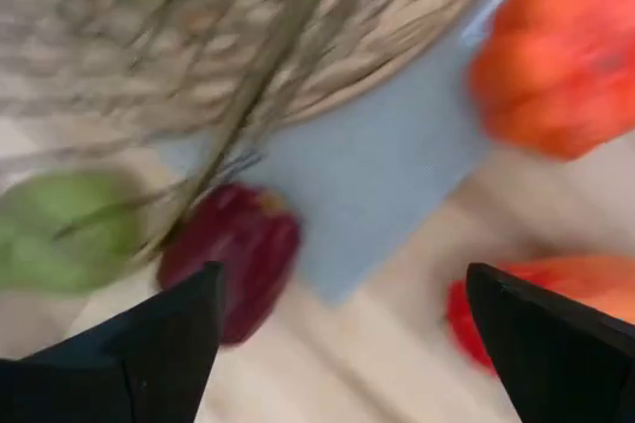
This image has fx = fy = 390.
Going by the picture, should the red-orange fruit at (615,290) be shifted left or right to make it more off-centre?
right
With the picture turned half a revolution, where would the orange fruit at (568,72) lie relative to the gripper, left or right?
left
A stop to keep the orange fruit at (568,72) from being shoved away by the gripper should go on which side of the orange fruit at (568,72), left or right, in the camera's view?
right
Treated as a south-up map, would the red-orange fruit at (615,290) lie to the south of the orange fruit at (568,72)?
no
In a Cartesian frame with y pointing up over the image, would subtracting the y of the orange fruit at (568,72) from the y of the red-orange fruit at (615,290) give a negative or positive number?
negative
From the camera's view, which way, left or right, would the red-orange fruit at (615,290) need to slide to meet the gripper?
left
